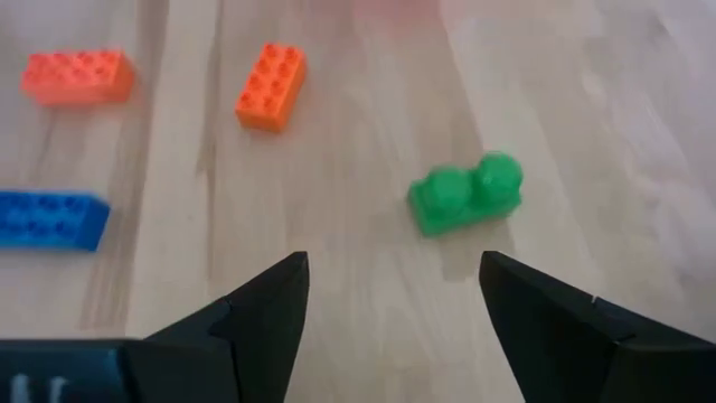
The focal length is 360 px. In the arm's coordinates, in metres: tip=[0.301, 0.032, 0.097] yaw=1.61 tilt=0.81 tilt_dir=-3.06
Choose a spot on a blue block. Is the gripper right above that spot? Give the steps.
Blue block: at (48, 219)
Spot straight below the gripper: (386, 318)
Error right in the image ≈ -0.194 m
Error up in the image ≈ 0.050 m
Image right, in the arm's axes = (cos(yaw), sin(yaw)) = (cos(1.61), sin(1.61)) = (-0.039, 0.999)
Image up, in the arm's axes = (-sin(yaw), cos(yaw)) = (-0.999, -0.039)
Move = error right · image right + error up · image up = -0.194 · (-0.039, 0.999) + 0.050 · (-0.999, -0.039) = (-0.042, -0.196) m
Goal = tip + move = (0.301, 0.032) + (-0.042, -0.196) = (0.259, -0.164) m
Distance to move = √((-0.042)² + (-0.196)²) = 0.200 m
Lined up (within 0.02 m)? 0.200 ≥ 0.02, so no
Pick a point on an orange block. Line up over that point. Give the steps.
Orange block: at (266, 99)
Spot straight below the gripper: (386, 318)
Error right in the image ≈ -0.077 m
Error up in the image ≈ 0.137 m
Image right, in the arm's axes = (cos(yaw), sin(yaw)) = (cos(1.61), sin(1.61)) = (-0.039, 0.999)
Image up, in the arm's axes = (-sin(yaw), cos(yaw)) = (-0.999, -0.039)
Move = error right · image right + error up · image up = -0.077 · (-0.039, 0.999) + 0.137 · (-0.999, -0.039) = (-0.134, -0.082) m
Goal = tip + move = (0.301, 0.032) + (-0.134, -0.082) = (0.167, -0.050) m
Distance to move = √((-0.134)² + (-0.082)²) = 0.157 m
Lined up to begin with (within 0.02 m)? 0.157 ≥ 0.02, so no
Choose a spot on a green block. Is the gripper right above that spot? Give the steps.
Green block: at (461, 197)
Spot straight below the gripper: (386, 318)
Error right in the image ≈ 0.042 m
Error up in the image ≈ 0.058 m
Image right, in the arm's axes = (cos(yaw), sin(yaw)) = (cos(1.61), sin(1.61)) = (-0.039, 0.999)
Image up, in the arm's axes = (-sin(yaw), cos(yaw)) = (-0.999, -0.039)
Move = error right · image right + error up · image up = 0.042 · (-0.039, 0.999) + 0.058 · (-0.999, -0.039) = (-0.060, 0.040) m
Goal = tip + move = (0.301, 0.032) + (-0.060, 0.040) = (0.241, 0.072) m
Distance to move = √((-0.060)² + 0.040²) = 0.072 m
Lined up (within 0.02 m)? 0.072 ≥ 0.02, so no
